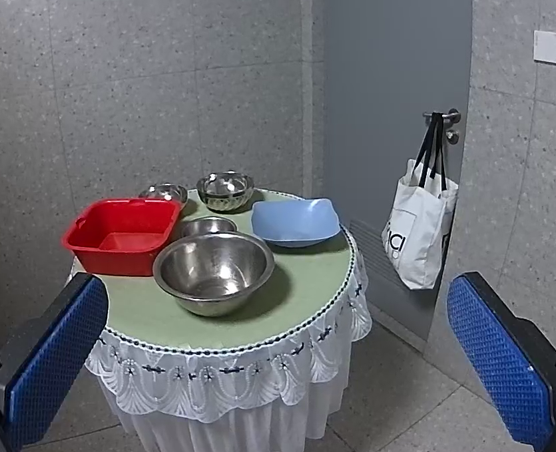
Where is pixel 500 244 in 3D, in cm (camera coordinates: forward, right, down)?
(122.4, 73.6, 8.5)

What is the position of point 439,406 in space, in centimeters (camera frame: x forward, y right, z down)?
(145.6, 63.8, 75.0)

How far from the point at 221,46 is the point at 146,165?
1.970ft

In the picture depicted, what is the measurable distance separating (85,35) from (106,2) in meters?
0.151

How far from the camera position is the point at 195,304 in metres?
0.631

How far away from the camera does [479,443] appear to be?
124.3cm

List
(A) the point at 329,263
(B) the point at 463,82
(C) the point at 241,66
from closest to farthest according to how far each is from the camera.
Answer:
1. (A) the point at 329,263
2. (B) the point at 463,82
3. (C) the point at 241,66

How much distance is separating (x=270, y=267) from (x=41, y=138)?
1.201 m

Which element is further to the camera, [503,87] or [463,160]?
[463,160]

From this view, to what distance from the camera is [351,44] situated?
5.355 feet

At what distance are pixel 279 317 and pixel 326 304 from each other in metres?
0.085

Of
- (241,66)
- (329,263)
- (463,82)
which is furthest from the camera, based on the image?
(241,66)

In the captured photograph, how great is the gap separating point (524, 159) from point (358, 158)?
86.2 cm

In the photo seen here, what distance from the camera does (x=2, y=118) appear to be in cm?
125.4

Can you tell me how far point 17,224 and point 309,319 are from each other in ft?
4.473

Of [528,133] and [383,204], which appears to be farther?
[383,204]

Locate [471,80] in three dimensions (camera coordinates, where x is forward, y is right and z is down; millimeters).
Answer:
(1148, 624, -447)

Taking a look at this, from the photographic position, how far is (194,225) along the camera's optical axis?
857 mm

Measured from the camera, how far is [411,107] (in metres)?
1.453

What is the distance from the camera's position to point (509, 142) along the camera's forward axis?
109.6cm

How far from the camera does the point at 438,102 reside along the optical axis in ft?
4.342

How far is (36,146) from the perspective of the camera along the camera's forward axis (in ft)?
4.508

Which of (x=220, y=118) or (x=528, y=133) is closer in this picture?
(x=528, y=133)
